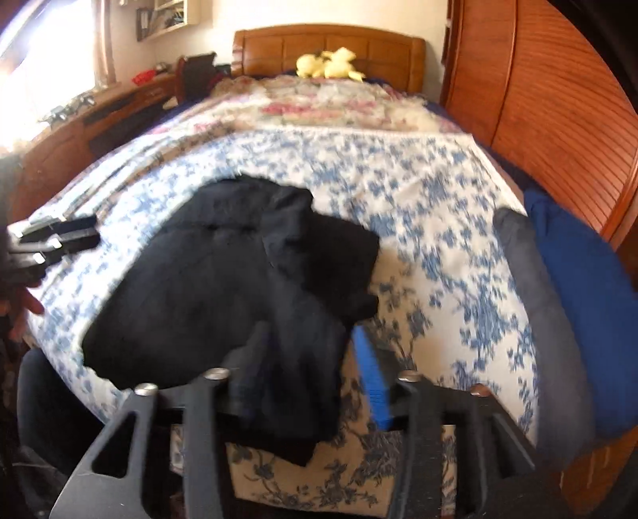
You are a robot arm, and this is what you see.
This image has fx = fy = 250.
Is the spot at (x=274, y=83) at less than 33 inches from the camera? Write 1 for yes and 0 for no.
0
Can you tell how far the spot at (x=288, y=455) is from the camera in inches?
5.7 inches
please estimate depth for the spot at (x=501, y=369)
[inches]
7.1 inches
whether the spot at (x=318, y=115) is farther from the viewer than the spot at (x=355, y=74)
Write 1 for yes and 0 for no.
0
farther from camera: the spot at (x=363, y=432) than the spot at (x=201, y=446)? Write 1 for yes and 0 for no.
1
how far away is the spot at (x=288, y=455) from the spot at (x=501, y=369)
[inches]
8.7 inches
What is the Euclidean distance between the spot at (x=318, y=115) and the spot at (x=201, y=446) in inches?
38.9 inches
